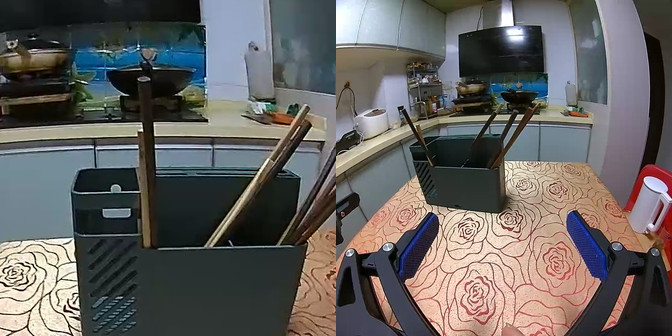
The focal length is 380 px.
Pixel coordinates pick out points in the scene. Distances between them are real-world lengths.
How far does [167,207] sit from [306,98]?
117.4cm

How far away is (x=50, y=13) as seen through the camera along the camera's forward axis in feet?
4.71

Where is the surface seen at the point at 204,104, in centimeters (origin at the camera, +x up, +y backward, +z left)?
(28.5, -169.6, -17.1)

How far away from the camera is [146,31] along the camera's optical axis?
1.61 metres

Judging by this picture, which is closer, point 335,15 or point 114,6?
point 335,15

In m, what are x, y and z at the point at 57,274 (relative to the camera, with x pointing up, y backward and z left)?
(-0.141, -0.475, 0.145)

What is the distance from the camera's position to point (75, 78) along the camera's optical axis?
1624 mm

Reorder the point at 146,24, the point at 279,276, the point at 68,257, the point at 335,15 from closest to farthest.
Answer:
the point at 279,276 → the point at 68,257 → the point at 335,15 → the point at 146,24

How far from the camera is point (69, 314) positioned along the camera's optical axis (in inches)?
15.20

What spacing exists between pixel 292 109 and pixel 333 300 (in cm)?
99.8

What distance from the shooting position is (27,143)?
1.12m

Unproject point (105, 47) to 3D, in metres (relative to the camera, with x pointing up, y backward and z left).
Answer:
(0.536, -1.607, 0.249)

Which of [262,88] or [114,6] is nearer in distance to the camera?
[114,6]

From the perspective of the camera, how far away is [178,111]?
1.41 metres

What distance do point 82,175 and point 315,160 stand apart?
1054mm

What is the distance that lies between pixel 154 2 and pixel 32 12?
0.49 metres

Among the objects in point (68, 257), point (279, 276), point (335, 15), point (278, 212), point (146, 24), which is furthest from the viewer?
point (146, 24)

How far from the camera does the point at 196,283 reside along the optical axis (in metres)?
0.32

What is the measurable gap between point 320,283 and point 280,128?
802 millimetres

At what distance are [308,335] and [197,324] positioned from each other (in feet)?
0.45

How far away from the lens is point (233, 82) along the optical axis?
170.8cm

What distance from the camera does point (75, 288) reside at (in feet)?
1.45

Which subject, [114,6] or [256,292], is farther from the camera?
[114,6]
